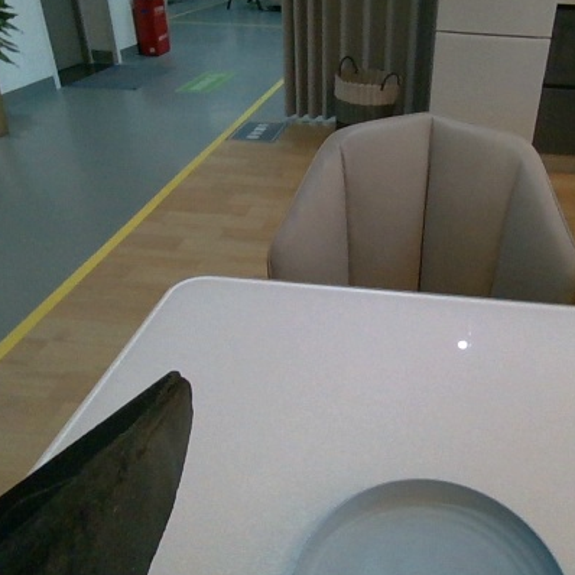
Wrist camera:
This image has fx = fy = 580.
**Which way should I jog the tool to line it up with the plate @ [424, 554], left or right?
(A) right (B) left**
A

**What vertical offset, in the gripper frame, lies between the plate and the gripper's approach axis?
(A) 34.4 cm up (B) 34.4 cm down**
B

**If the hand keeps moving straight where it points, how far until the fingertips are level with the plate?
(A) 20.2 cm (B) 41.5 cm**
A

